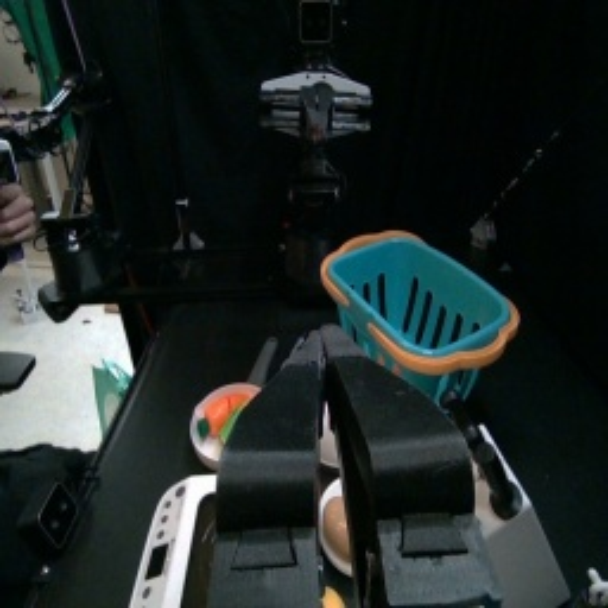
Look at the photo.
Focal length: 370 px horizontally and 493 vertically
- measured depth of point [138, 540]: 432 mm
- point [469, 566] depth estimate: 66 mm
- viewer distance to point [383, 219]: 903 mm
- dist point [502, 402] to point [176, 457]: 492 mm
- depth of point [535, 490]: 465 mm
- point [176, 457] vs point [84, 27] nearer: point [176, 457]
- point [469, 566] to point [535, 490] straight line: 498 mm
- estimated depth of point [502, 402]: 576 mm
